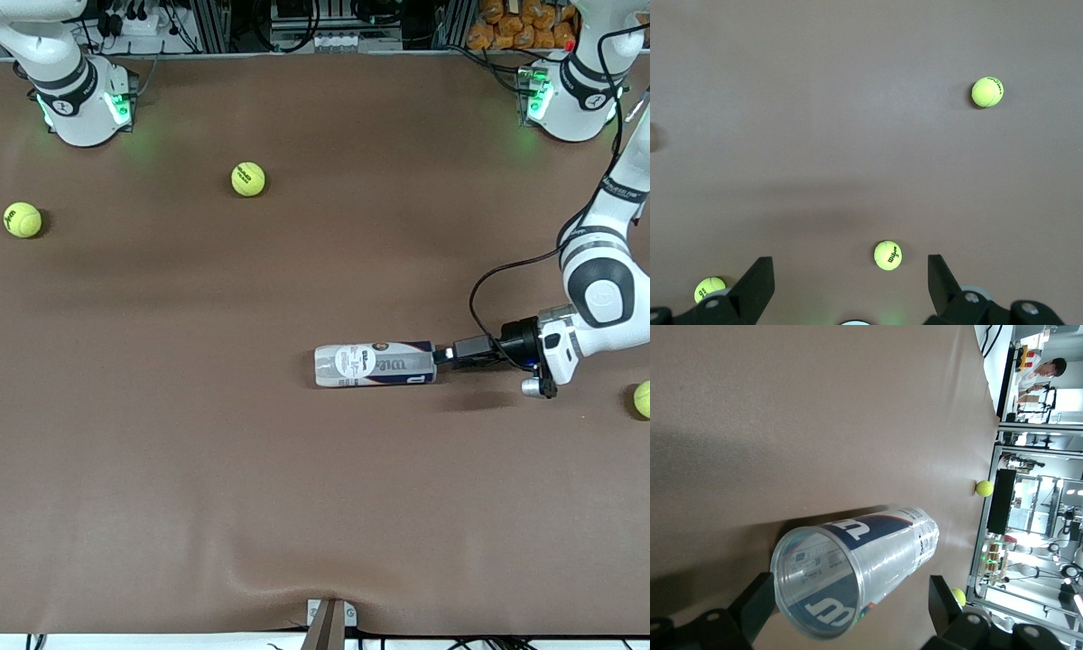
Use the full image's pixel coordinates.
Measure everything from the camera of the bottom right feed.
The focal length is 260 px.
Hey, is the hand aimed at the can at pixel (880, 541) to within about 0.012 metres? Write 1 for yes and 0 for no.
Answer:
0
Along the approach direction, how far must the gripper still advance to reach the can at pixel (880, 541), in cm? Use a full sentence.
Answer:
The forward offset of the can at pixel (880, 541) from the gripper's fingertips along the tool axis is 4.7 centimetres.
